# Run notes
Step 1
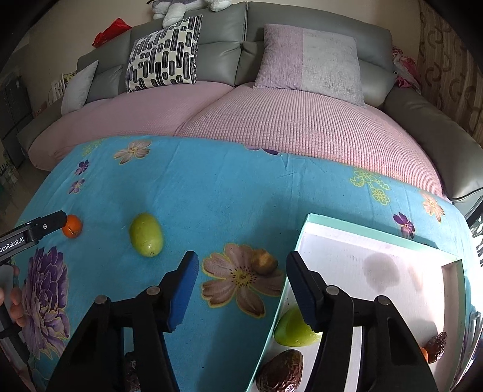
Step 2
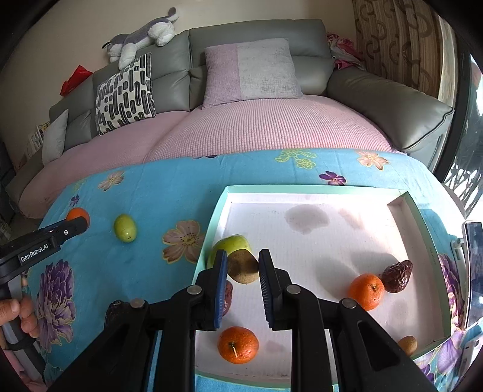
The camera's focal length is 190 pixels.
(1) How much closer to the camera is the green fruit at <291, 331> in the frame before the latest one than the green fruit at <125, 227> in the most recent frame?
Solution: 5.0 inches.
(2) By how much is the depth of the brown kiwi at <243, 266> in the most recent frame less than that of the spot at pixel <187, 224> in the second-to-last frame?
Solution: 3.4 inches.
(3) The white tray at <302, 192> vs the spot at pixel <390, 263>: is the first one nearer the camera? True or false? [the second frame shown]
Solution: False.
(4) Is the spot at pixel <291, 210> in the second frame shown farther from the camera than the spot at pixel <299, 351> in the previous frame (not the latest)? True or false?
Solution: True.
